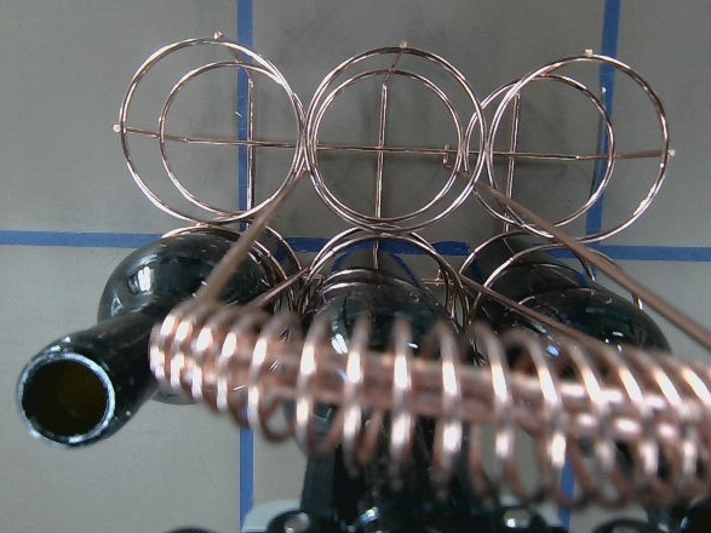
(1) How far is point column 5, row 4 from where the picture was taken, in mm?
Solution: 362 mm
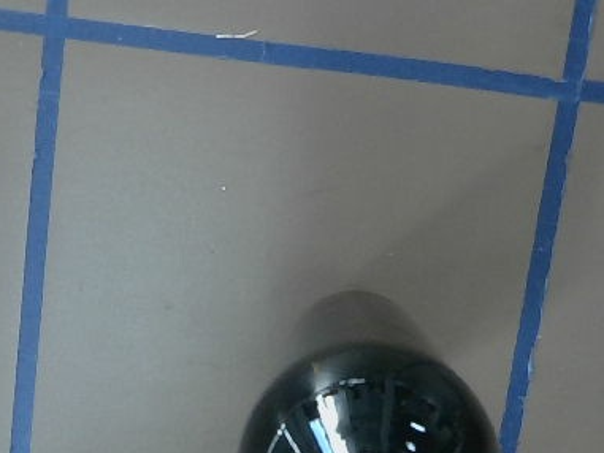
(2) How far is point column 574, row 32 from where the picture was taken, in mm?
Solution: 333 mm
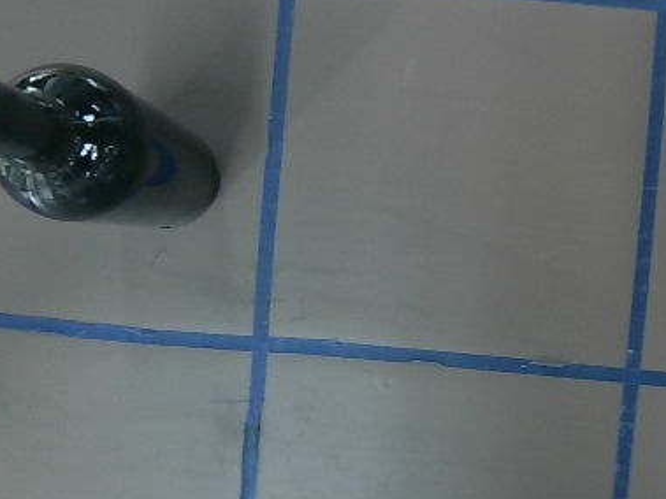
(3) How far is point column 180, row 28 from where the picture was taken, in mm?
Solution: 541 mm
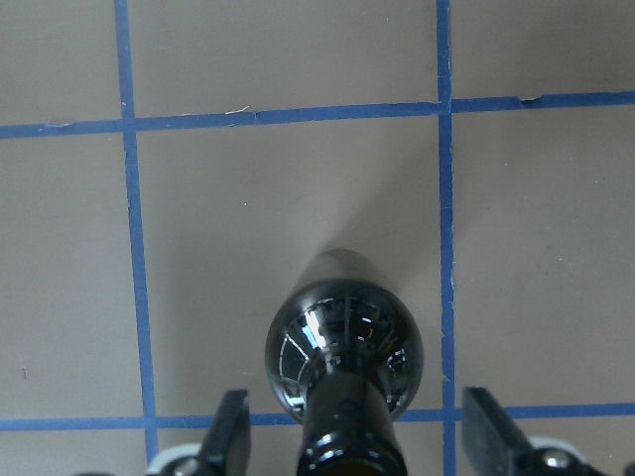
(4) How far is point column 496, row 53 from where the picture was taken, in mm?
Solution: 339 mm
